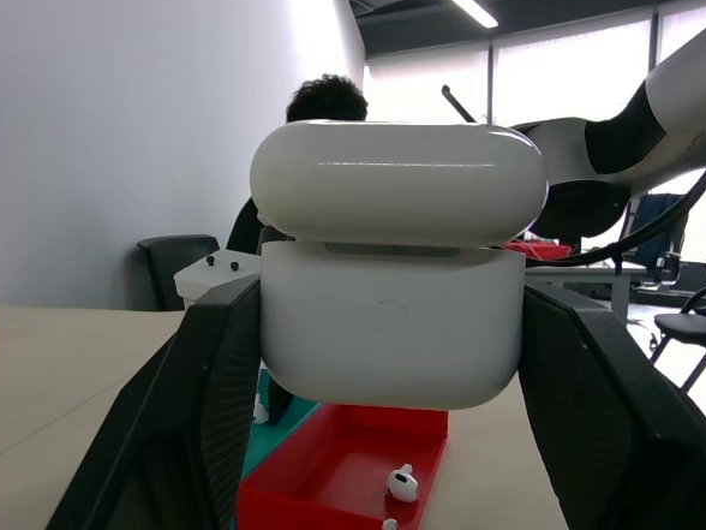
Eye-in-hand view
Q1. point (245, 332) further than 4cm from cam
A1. Yes

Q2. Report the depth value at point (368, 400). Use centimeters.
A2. Point (368, 400) sits 8.9cm from the camera.

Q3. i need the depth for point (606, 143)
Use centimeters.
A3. Relative to the camera, point (606, 143) sits at a depth of 29.9cm.

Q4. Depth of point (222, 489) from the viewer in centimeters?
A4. The camera is separated from point (222, 489) by 6.9cm.

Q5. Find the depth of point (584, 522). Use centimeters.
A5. Measured from the camera, point (584, 522) is 6.8cm away.

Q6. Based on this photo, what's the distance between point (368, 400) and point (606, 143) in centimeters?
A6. Straight-line distance, point (368, 400) to point (606, 143): 28.3cm.

